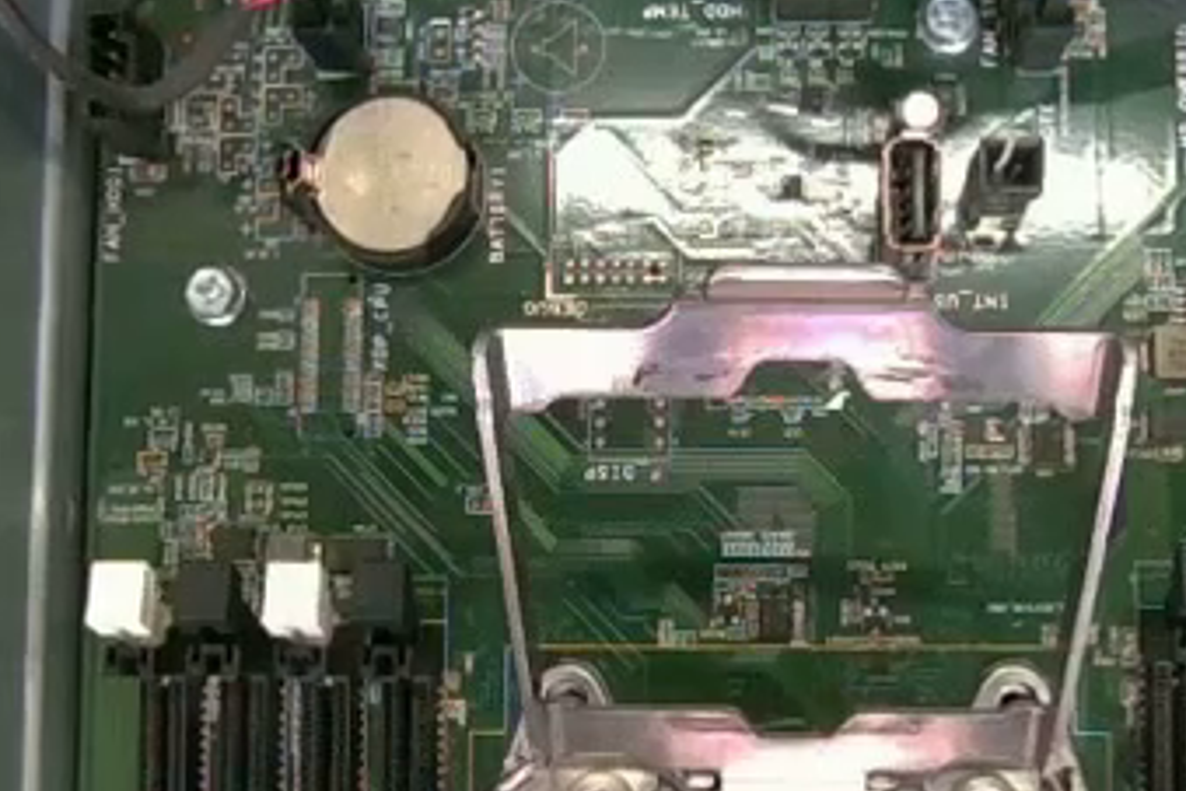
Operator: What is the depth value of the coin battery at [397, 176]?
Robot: That's 17 centimeters.
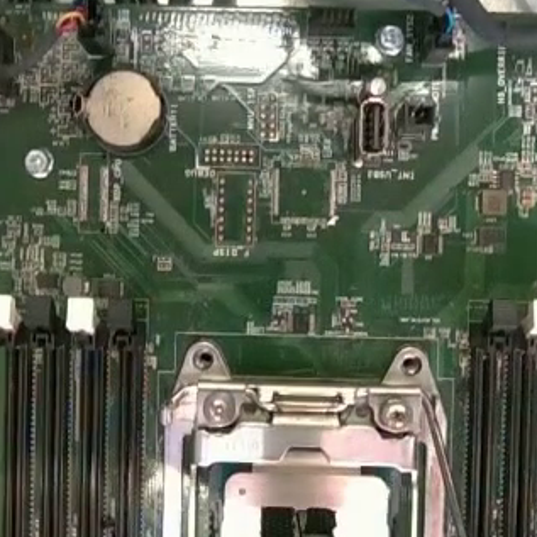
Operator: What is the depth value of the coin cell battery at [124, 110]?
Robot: That's 18 centimeters.
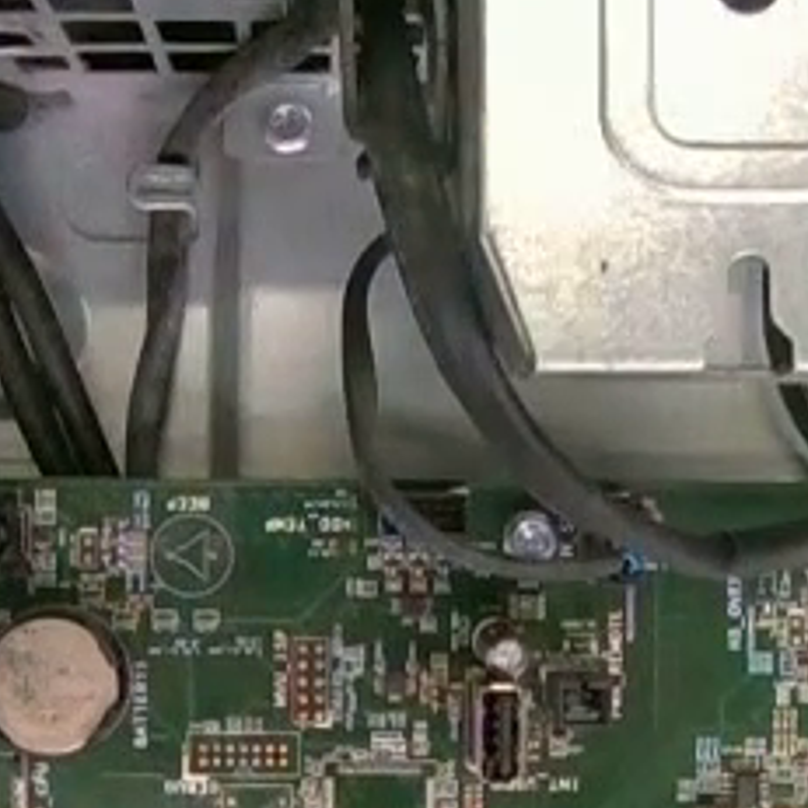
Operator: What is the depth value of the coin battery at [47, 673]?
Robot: That's 20 centimeters.
